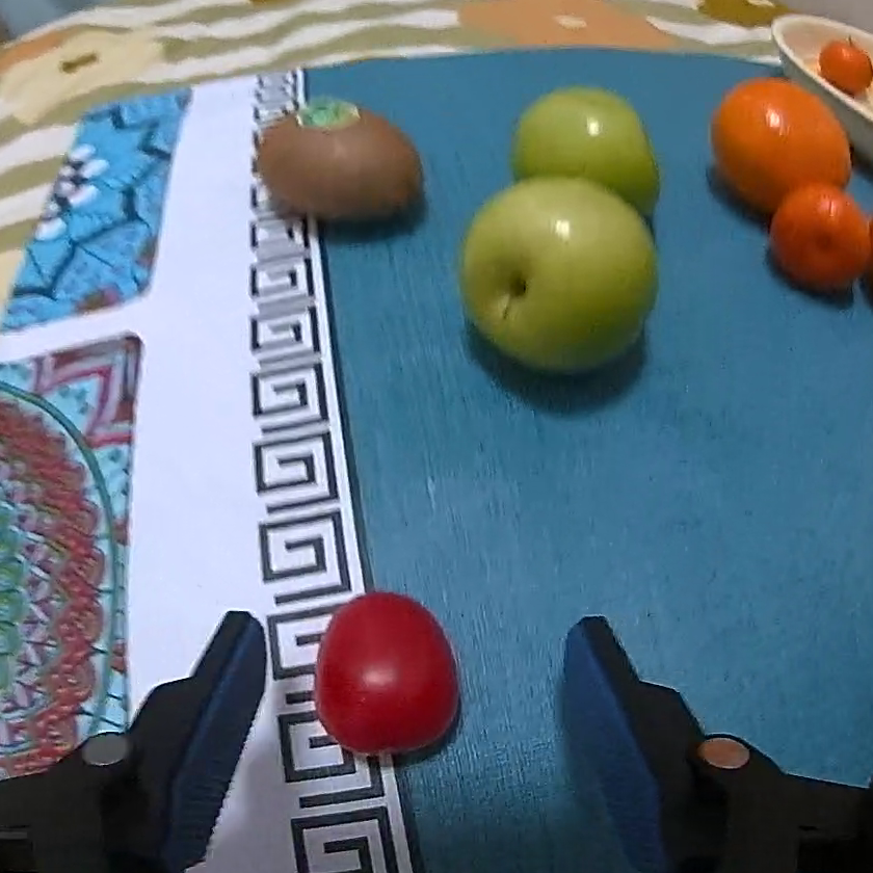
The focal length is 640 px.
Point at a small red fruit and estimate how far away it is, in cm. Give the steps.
Location: (384, 655)
Opposite edges: (316, 673), (456, 673)
Size in pixels = 456 - 316 = 140 px
Actual size ≈ 2.8 cm
Distance = focal length · actual size / size in pixels = 640 · 2.8 / 140 = 12.8 cm
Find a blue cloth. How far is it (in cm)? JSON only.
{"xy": [776, 505], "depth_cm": 15.8}
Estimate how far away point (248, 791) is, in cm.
12.8
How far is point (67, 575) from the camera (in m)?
0.156
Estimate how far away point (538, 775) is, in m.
0.128
